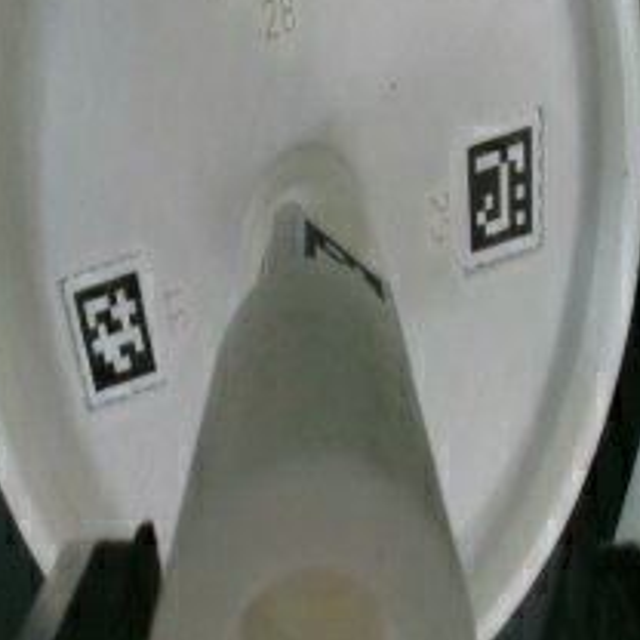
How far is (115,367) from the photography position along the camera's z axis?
0.522ft

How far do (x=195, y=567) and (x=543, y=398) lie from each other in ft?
0.488

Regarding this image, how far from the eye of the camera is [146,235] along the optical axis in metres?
0.151

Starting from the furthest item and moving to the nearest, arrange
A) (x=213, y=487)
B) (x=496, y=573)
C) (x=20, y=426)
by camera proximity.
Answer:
1. (x=496, y=573)
2. (x=20, y=426)
3. (x=213, y=487)

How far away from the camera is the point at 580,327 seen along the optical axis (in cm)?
16.7

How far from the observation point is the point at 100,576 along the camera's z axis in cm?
7.4

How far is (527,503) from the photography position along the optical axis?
0.584 feet

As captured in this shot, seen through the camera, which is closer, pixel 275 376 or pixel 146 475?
pixel 275 376

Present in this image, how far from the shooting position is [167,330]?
0.158 meters

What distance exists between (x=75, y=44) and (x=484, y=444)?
0.150m

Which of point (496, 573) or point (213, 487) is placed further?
point (496, 573)

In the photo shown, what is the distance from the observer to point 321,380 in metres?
0.065

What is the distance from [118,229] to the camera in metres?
0.150

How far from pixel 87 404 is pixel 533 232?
149mm

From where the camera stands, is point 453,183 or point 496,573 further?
point 496,573

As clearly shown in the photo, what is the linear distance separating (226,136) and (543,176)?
3.94 inches

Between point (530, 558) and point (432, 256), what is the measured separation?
0.232 feet

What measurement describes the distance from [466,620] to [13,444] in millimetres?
139

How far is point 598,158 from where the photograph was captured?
0.154 m

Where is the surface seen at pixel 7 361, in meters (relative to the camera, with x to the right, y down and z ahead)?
(-0.092, 0.007, 0.146)

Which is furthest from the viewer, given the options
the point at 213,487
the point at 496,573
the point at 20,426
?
the point at 496,573

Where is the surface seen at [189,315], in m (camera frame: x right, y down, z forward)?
(-0.042, -0.001, 0.157)

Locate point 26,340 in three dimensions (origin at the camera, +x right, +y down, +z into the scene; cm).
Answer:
(-8.9, 0.3, 15.1)
